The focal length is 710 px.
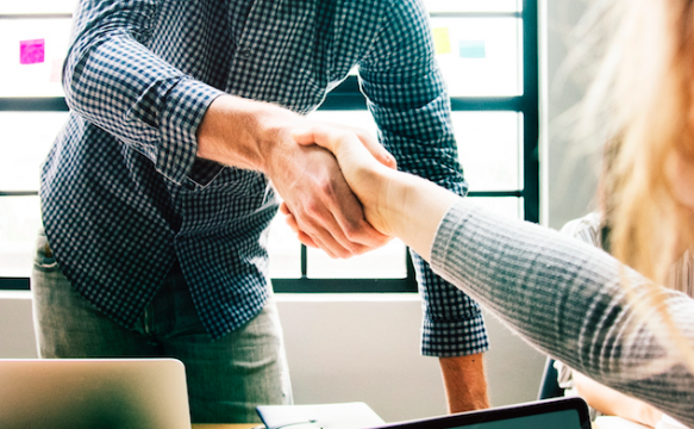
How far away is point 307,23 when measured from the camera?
1479mm

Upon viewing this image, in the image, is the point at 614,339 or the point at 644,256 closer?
the point at 644,256

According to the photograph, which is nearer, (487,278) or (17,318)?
(487,278)

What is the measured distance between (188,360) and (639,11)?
129cm

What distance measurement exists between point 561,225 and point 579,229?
3.74 feet

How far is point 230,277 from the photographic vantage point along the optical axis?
1.53 meters

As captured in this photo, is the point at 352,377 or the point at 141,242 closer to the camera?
the point at 141,242

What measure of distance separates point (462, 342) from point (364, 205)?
43cm

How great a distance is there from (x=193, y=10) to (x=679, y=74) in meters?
1.25

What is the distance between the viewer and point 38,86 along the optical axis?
3366 millimetres

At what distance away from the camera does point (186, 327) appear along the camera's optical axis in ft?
4.91

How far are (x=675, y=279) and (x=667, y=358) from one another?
49.4 inches

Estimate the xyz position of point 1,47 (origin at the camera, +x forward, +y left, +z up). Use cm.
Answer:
(342, 151, 74)

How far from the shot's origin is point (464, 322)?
1.30 metres

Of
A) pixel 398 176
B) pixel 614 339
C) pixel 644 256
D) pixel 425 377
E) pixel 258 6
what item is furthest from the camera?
pixel 425 377

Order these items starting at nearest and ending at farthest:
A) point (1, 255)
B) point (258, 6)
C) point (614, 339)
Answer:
point (614, 339), point (258, 6), point (1, 255)

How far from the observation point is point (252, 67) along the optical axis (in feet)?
4.83

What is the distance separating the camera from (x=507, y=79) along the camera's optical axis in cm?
311

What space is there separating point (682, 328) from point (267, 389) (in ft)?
3.51

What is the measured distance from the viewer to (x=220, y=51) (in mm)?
1483

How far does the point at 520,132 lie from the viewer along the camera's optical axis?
3.09 m

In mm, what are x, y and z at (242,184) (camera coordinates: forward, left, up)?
(1485, 207, 60)

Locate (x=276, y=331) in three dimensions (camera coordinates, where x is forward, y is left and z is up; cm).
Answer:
(161, 15, -26)
